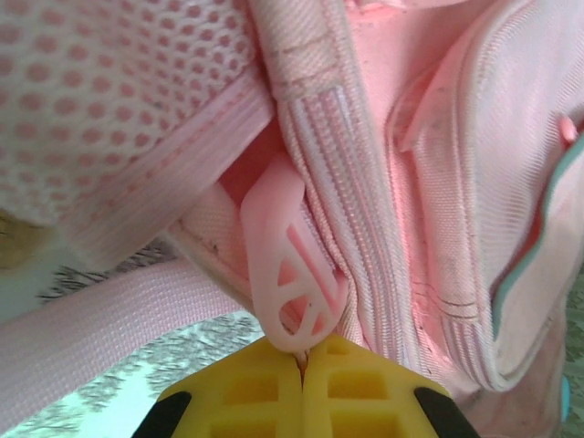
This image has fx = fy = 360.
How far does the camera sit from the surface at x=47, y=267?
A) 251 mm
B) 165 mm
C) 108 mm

C) 108 mm

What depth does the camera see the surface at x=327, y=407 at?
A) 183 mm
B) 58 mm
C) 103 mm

B) 58 mm

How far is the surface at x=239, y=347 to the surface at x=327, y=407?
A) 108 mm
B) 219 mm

A) 108 mm

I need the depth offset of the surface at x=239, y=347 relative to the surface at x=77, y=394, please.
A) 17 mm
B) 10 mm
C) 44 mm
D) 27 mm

C) 44 mm

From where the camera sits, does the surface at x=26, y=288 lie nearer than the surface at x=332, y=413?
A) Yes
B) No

B) No

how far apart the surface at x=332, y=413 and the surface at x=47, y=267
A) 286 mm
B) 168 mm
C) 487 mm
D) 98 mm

D) 98 mm

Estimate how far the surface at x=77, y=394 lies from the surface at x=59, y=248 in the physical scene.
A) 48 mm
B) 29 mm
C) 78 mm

A) 48 mm

